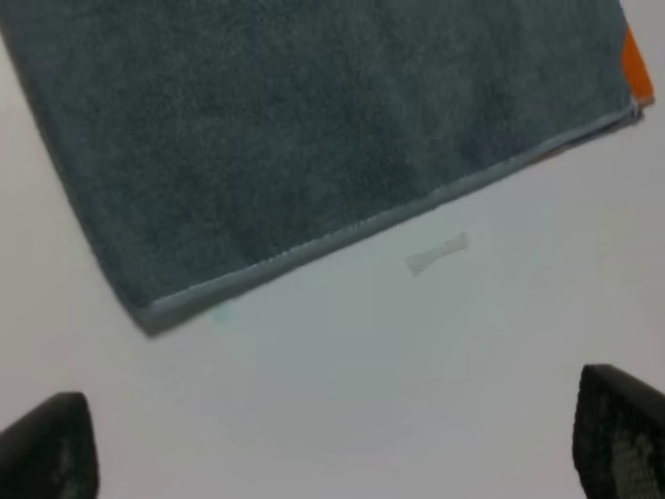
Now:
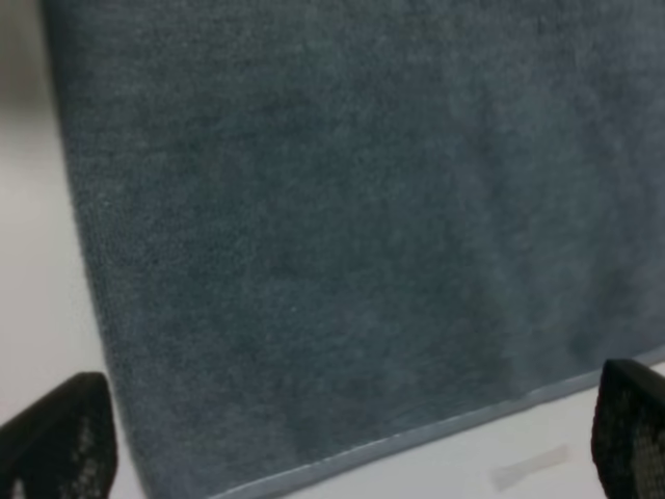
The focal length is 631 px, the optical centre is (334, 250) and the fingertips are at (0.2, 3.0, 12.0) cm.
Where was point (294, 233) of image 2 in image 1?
[214, 76]
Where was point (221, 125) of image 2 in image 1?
out of view
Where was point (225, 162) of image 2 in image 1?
[143, 20]
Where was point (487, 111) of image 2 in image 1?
out of view
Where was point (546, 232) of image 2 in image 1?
[431, 57]
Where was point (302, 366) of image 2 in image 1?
[238, 186]
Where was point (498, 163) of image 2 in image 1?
[383, 1]
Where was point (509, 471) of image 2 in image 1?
[421, 257]
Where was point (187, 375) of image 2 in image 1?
[140, 202]
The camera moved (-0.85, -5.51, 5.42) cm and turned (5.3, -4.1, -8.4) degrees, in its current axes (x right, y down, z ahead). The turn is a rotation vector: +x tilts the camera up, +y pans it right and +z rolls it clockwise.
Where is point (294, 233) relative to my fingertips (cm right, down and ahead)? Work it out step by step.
Same point in image 1: (214, 76)
Lens distortion: small
Without the rotation = (214, 76) rotated by (-5.3, 4.1, 8.4) degrees = (284, 127)
Disparity in y = 127 - 233 = -106 px
Pixels from centre = 127 - 250 = -123 px
Depth = (focal length * move down - pixels from centre * move ahead) / disparity = (631 * (-5.51) - (-123) * 5.42) / (-106) = (-3476.81 - (-666.66)) / (-106) = -2810.15 / (-106) = 26.5 cm
Right of the camera = (x - centre x) * depth / focal length = (294 - 334) * 26.5 / 631 = -1.7 cm
Down from the camera = (y - centre y) * depth / focal length = (233 - 250) * 26.5 / 631 = -0.7 cm
From the fingertips = (right, down, depth) - fingertips = (-1.7, -0.7, 26.5) - (0.2, 3.0, 12.0) = (-1.9, -3.7, 14.5) cm
Would closing now pinch that exact spot? no
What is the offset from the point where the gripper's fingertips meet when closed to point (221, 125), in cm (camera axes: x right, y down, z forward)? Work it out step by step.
Same point in image 1: out of view, so can't triangulate
Depth by eye ~ 26.8 cm
Right of the camera = (x - centre x) * depth / focal length = (221 - 334) * 26.8 / 631 = -4.8 cm
Down from the camera = (y - centre y) * depth / focal length = (125 - 250) * 26.8 / 631 = -5.3 cm
From the fingertips = (right, down, depth) - fingertips = (-4.8, -5.3, 26.8) - (0.2, 3.0, 12.0) = (-5.0, -8.3, 14.8) cm
Would closing now pinch that exact spot? no
